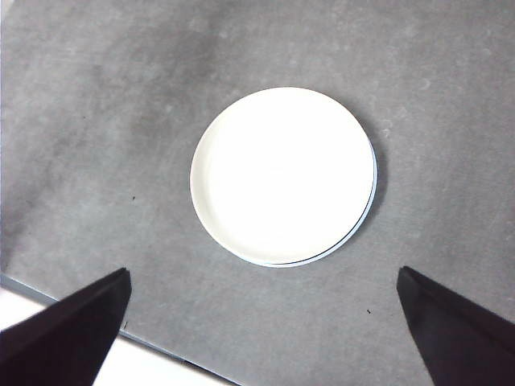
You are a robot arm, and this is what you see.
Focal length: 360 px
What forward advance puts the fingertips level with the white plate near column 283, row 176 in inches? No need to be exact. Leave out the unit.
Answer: 12
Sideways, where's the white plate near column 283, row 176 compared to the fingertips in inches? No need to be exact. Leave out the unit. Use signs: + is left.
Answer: -1
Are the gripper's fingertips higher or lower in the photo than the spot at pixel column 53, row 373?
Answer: higher
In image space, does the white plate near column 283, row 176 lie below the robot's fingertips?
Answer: no
